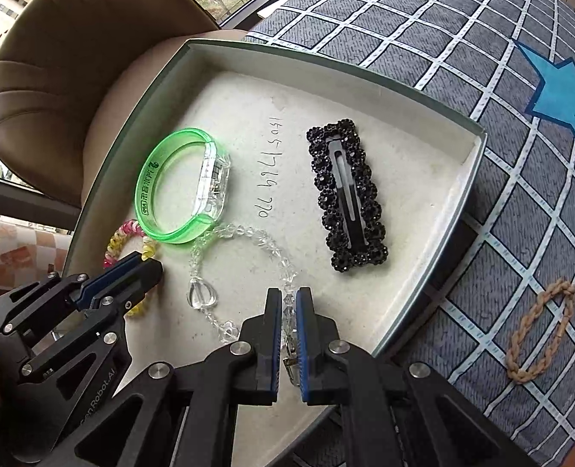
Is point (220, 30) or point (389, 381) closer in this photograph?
point (389, 381)

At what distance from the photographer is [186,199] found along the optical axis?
16.4 centimetres

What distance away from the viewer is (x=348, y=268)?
12.4 centimetres

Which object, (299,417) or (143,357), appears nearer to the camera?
(299,417)

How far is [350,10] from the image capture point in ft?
0.509

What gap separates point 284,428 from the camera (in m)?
0.125

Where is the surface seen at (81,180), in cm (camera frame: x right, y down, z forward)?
(-46.1, -11.8, 44.9)

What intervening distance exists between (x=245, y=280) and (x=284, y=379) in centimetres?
6.1

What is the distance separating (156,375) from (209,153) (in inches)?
4.84

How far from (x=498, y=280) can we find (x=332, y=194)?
103 millimetres

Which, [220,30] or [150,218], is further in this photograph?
[220,30]

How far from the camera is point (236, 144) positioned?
159mm

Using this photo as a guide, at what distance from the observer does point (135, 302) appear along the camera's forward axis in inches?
5.11

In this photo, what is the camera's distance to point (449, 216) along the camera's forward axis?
9.8 cm

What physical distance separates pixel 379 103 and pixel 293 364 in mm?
145

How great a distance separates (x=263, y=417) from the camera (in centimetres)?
13.0

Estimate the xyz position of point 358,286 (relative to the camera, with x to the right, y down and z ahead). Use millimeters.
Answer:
(35, 26, 126)
